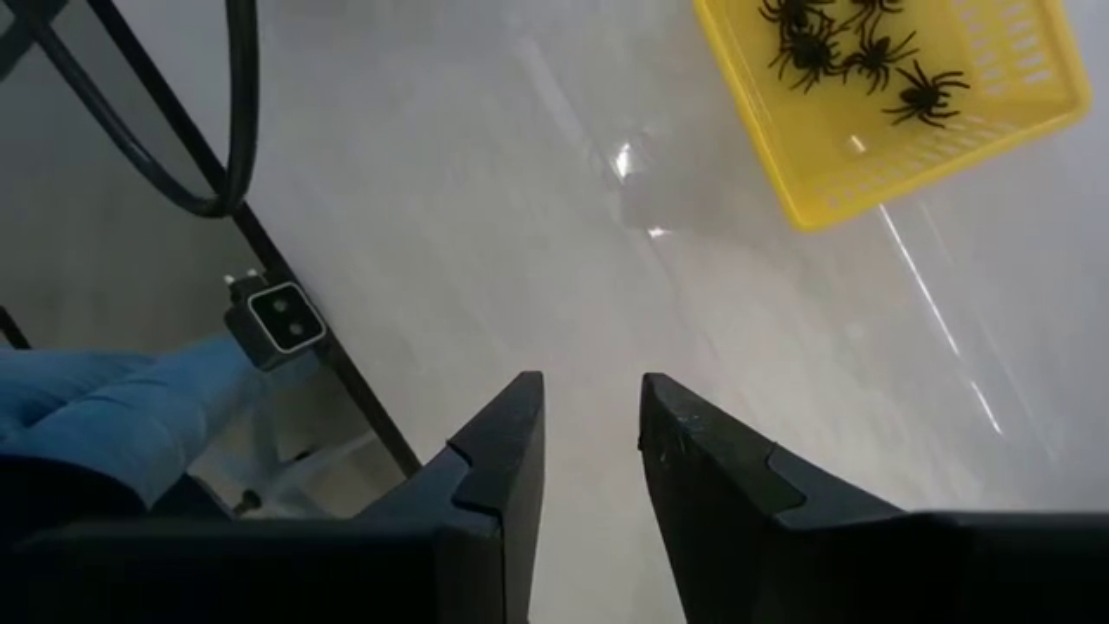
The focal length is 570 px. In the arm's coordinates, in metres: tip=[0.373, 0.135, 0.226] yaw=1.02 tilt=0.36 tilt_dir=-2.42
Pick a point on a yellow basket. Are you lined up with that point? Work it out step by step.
Yellow basket: at (844, 162)
Where the gripper would land: (706, 245)
Gap right in the picture ≈ 0.065 m
Gap up in the picture ≈ 0.046 m
Picture right, in the arm's axes = (cos(yaw), sin(yaw)) = (cos(1.02), sin(1.02)) = (0.523, 0.852)
Picture up, in the arm's axes = (-sin(yaw), cos(yaw)) = (-0.852, 0.523)
Move = gap right × picture right + gap up × picture up = 0.065 × (0.523, 0.852) + 0.046 × (-0.852, 0.523) = (-0.005, 0.079) m
Goal = tip + move = (0.373, 0.135) + (-0.005, 0.079) = (0.368, 0.214) m
Distance to move = √((-0.005)² + 0.079²) = 0.079 m
Lined up (within 0.02 m)? 0.079 ≥ 0.02, so no
